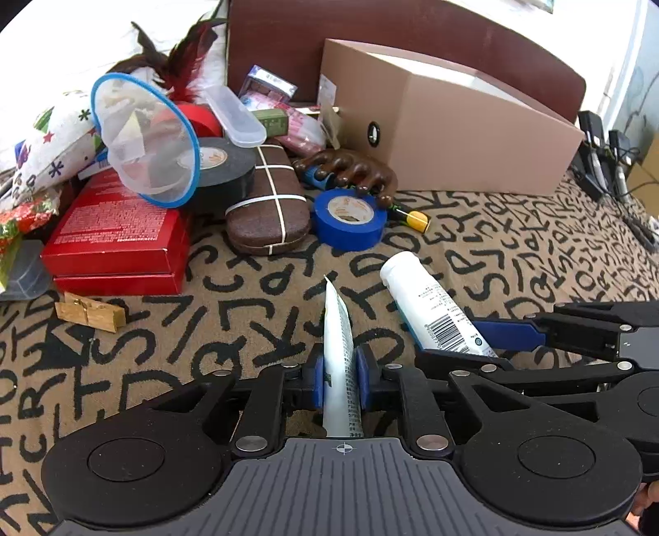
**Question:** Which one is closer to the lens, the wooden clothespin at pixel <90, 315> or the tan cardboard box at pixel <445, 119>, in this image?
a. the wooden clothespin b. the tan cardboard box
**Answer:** a. the wooden clothespin

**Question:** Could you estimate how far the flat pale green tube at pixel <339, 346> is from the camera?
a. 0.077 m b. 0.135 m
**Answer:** b. 0.135 m

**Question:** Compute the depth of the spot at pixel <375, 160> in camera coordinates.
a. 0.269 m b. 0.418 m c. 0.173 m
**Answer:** a. 0.269 m

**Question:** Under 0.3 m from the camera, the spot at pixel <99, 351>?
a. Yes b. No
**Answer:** a. Yes

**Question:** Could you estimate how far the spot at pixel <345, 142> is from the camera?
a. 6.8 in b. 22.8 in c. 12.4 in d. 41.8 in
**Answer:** c. 12.4 in

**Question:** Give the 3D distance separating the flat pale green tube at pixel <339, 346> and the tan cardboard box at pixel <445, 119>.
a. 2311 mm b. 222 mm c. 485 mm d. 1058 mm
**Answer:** b. 222 mm

